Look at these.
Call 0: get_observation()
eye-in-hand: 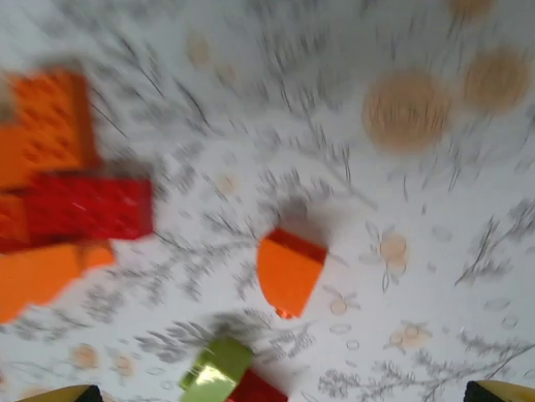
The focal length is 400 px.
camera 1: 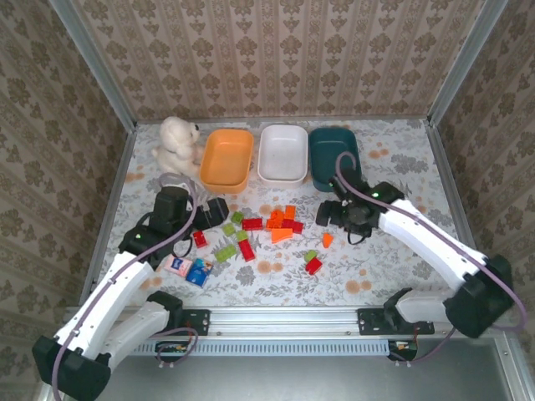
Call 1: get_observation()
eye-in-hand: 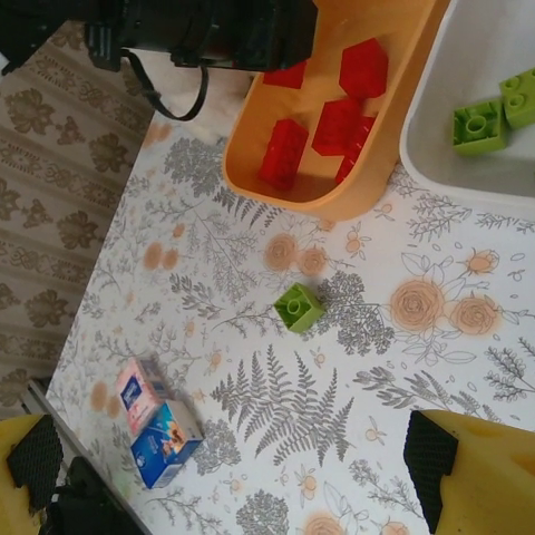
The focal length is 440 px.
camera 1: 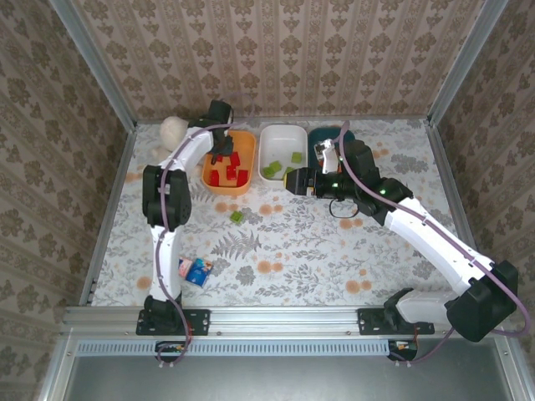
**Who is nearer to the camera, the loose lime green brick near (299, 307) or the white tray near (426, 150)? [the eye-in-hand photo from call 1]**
the white tray

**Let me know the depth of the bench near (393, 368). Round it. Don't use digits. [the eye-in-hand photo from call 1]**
thirteen inches

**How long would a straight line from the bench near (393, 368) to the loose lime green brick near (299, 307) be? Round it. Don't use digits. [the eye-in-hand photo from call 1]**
four inches

